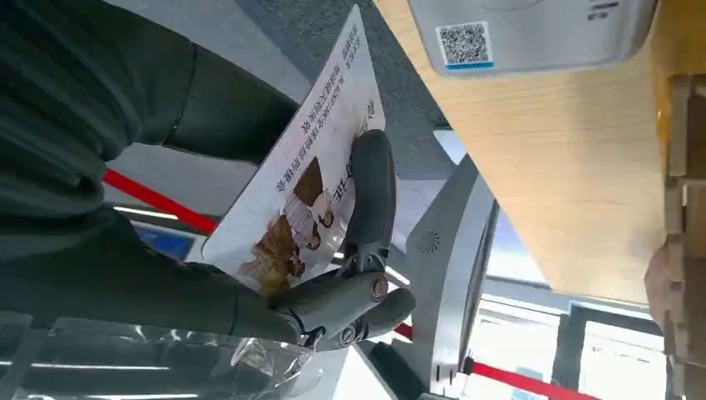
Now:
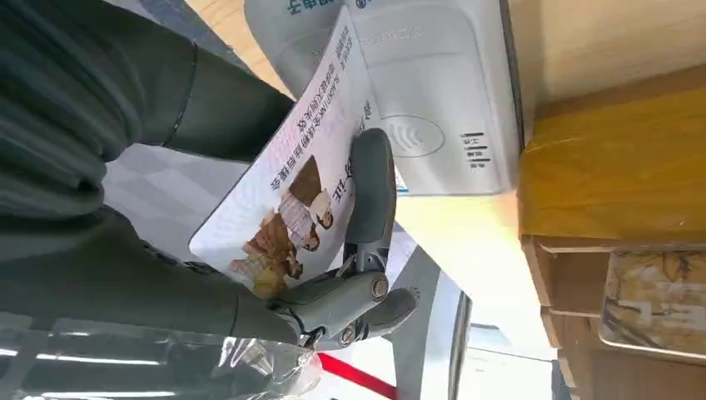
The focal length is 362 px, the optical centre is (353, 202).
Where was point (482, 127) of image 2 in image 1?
out of view
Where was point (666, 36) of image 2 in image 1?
out of view
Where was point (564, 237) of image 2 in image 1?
out of view
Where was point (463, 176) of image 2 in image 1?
[569, 35]
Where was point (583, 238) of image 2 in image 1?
out of view
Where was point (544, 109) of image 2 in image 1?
out of view
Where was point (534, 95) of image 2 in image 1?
out of view
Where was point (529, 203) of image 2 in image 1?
[682, 43]
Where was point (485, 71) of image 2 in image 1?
out of view
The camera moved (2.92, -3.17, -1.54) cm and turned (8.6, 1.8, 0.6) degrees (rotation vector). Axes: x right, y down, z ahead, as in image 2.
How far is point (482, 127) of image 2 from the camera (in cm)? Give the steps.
Same point in image 1: out of view, so can't triangulate
Depth by eye ≈ 13.6 cm
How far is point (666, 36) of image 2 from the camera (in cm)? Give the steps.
Same point in image 1: out of view, so can't triangulate
Depth by eye ≈ 11.8 cm
